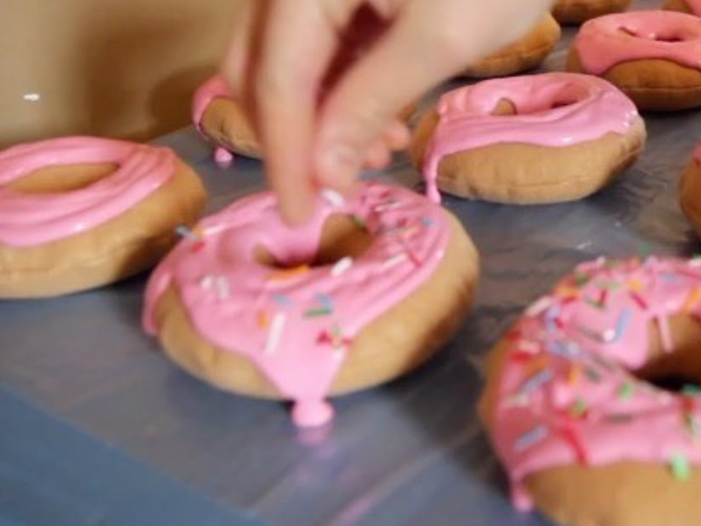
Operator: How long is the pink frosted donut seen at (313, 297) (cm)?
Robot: 11.0 cm
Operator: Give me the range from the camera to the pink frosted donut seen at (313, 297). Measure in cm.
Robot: 50.8 cm
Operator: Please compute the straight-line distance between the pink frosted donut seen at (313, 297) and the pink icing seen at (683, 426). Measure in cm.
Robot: 13.3 cm
